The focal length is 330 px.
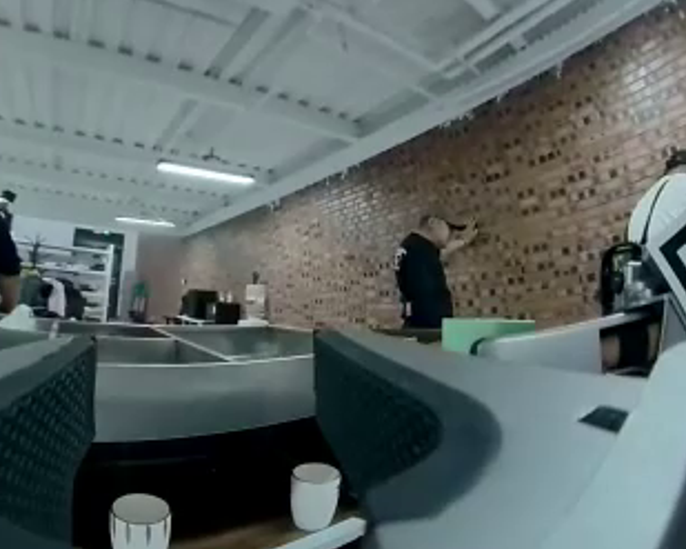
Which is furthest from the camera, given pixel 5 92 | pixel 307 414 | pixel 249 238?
pixel 249 238

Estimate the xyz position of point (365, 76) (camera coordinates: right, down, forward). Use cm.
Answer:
(30.4, -173.4, 277.7)

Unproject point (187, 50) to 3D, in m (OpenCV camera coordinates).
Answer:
(-1.090, -1.686, 1.949)

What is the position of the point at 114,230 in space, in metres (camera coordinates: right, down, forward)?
(-3.331, -0.502, 4.186)

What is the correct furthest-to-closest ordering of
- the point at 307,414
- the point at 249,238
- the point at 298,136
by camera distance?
the point at 249,238, the point at 298,136, the point at 307,414

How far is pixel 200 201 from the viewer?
16.034 ft

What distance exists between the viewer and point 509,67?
7.745ft

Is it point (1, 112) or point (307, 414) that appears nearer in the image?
point (307, 414)

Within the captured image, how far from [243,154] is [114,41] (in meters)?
2.516

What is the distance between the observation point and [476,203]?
9.190 ft

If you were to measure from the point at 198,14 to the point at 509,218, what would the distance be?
8.460 feet

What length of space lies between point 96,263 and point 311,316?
3179 mm

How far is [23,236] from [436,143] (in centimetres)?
521.3

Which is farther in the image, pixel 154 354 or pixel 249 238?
pixel 249 238

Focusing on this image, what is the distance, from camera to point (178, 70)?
213.1 cm

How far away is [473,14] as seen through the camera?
2.094 metres

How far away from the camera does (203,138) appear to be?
3512mm

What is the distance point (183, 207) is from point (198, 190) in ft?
1.254

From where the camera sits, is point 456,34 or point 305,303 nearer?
point 456,34

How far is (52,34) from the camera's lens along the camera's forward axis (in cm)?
134.0

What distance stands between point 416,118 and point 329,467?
3180 millimetres

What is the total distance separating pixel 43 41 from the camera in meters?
1.316

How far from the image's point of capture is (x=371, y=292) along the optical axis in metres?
3.541
